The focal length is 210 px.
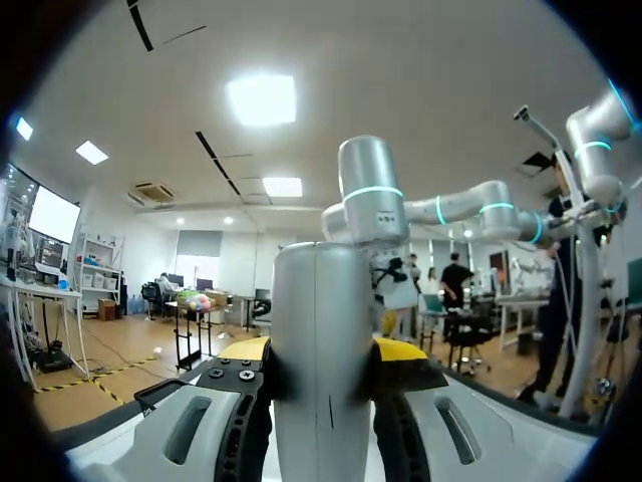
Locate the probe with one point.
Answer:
[322, 340]

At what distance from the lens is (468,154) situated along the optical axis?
213.5 centimetres

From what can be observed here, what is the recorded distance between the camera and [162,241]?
440.6cm

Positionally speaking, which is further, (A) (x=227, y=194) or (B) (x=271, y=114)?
(A) (x=227, y=194)

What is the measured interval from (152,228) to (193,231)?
3.826 ft

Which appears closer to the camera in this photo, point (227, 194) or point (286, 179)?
point (286, 179)

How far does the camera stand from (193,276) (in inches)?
178.94

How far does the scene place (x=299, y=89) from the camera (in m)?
1.51

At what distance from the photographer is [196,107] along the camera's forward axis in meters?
1.49

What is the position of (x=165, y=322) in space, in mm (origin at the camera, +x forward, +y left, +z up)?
(3414, 3485, -1604)

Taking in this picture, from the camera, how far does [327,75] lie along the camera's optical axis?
4.445 ft

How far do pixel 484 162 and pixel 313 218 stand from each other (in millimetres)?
3518

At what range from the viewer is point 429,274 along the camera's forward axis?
14.812 ft

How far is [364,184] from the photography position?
30.2 cm

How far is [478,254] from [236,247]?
6.07 m

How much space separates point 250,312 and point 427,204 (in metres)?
4.64

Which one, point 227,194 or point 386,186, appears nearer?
point 386,186

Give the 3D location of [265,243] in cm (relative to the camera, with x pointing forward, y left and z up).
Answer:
(488.9, 143.9, 12.1)
